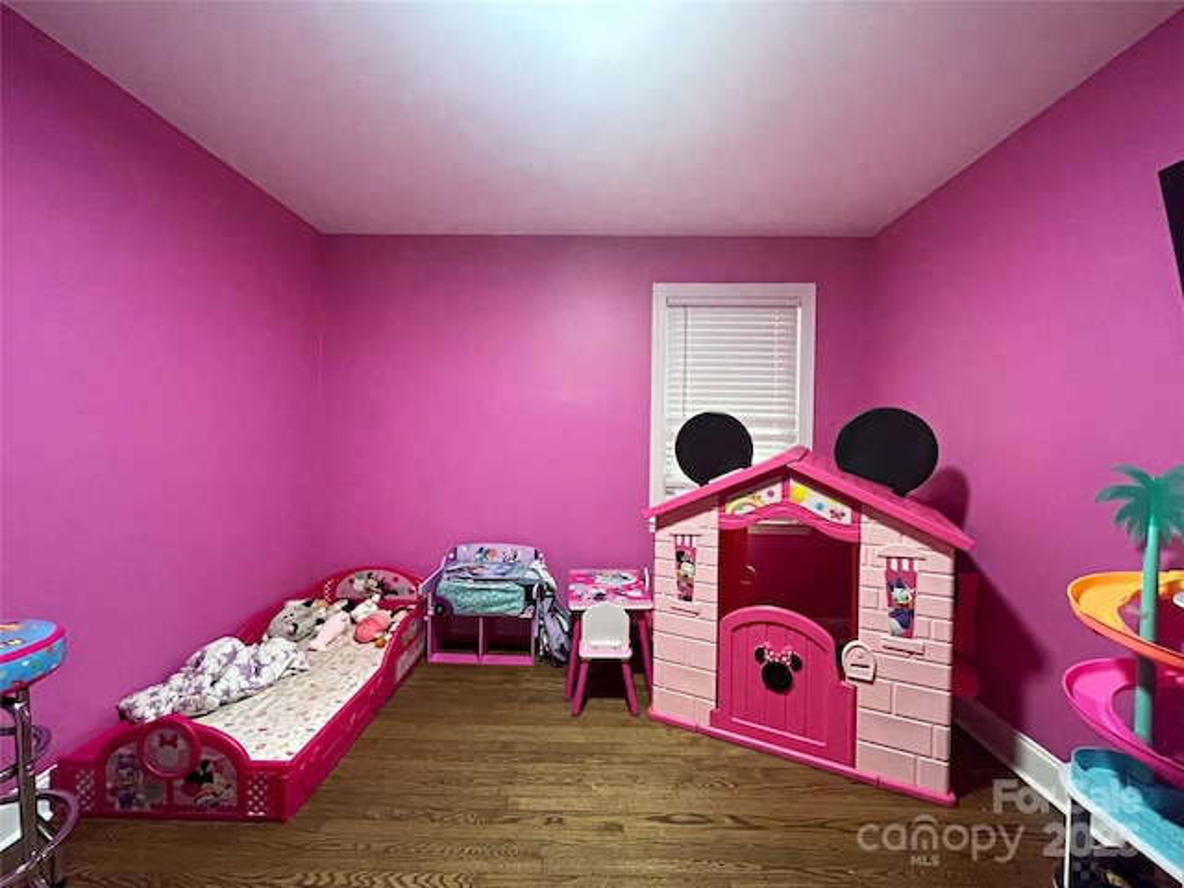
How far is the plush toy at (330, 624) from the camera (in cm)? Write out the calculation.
Opposite edges: (350, 605), (308, 650)
Physical size ≈ 32.9 cm
Apparent size = √((350 - 308)² + (650 - 605)²) = 62 px
Focal length ≈ 490 px
Depth = focal length · physical size / apparent size = 490 · 32.9 / 62 = 260.0 cm
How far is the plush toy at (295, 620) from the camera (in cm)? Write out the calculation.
Opposite edges: (262, 636), (328, 605)
Physical size ≈ 38.1 cm
Apparent size = √((328 - 262)² + (636 - 605)²) = 73 px
Depth = focal length · physical size / apparent size = 490 · 38.1 / 73 = 255.7 cm
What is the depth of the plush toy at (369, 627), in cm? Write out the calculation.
Opposite edges: (355, 641), (389, 613)
Physical size ≈ 23.5 cm
Apparent size = √((389 - 355)² + (641 - 613)²) = 44 px
Depth = focal length · physical size / apparent size = 490 · 23.5 / 44 = 261.7 cm
